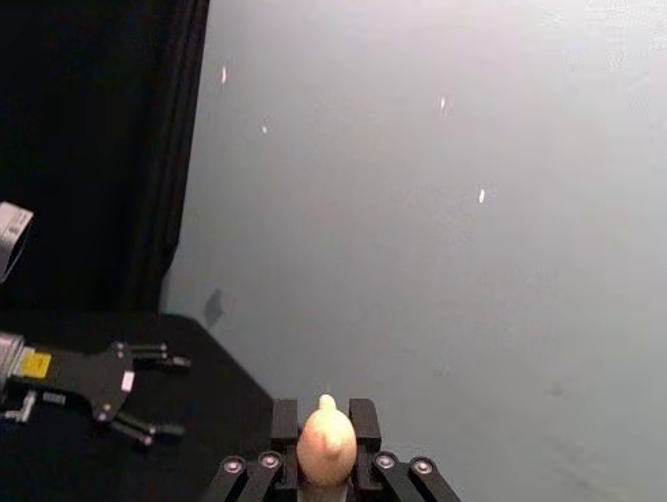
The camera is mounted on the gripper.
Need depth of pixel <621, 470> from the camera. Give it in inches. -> approximately 16.5 inches
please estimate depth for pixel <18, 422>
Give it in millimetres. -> approximately 406 millimetres
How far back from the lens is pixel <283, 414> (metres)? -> approximately 0.149 metres
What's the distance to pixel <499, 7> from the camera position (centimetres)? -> approximately 52.4 centimetres
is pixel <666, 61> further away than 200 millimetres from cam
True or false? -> true
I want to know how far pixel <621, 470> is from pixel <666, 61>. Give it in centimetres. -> approximately 30.8 centimetres
